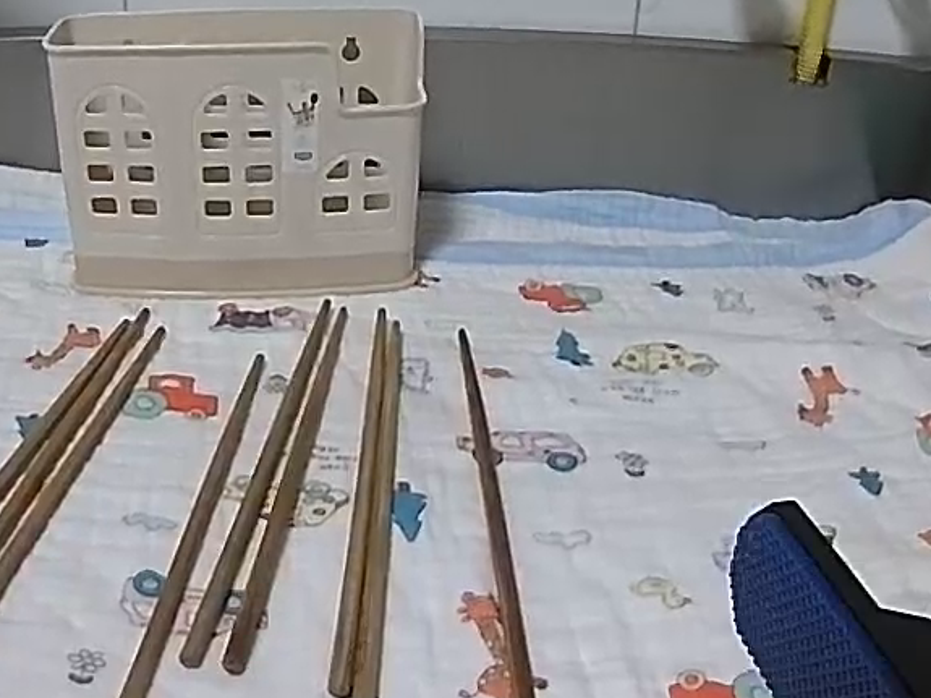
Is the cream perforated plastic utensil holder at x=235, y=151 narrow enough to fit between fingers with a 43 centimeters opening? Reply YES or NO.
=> YES
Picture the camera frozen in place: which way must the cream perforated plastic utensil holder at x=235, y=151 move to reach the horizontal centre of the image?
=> right
